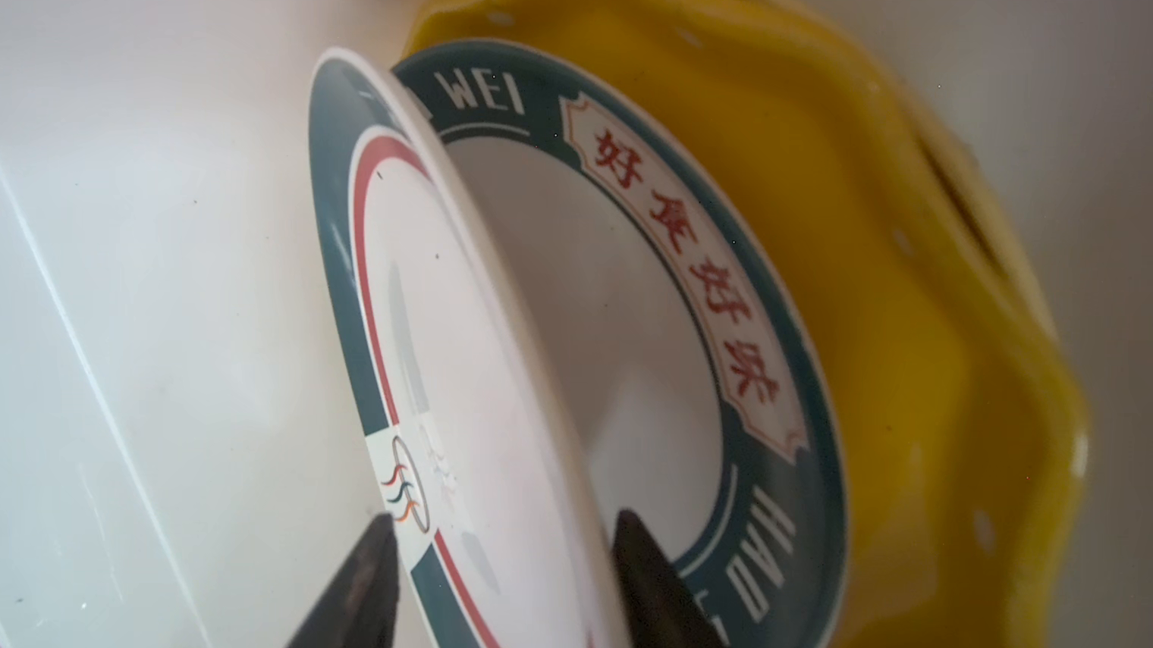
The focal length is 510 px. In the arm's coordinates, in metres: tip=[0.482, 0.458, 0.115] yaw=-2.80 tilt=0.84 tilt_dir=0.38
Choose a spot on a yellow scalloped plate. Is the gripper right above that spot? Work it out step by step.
Yellow scalloped plate: at (960, 439)
Where the gripper would land: (655, 398)
Offset right in the image ≈ 0.051 m
Offset up in the image ≈ 0.024 m (measured in the arm's xy plane; from this camera angle, the point appears below the landing spot)
Image right, in the arm's axes = (cos(yaw), sin(yaw)) = (cos(-2.80), sin(-2.80)) = (-0.942, -0.335)
Image up, in the arm's axes = (-sin(yaw), cos(yaw)) = (0.335, -0.942)
Move = offset right * image right + offset up * image up = 0.051 * (-0.942, -0.335) + 0.024 * (0.335, -0.942) = (-0.040, -0.040) m
New position = tip + move = (0.482, 0.458) + (-0.040, -0.040) = (0.442, 0.418) m
Distance to move = sqrt((-0.040)^2 + (-0.040)^2) = 0.057 m
Lined up (within 0.02 m)? 0.057 >= 0.02, so no
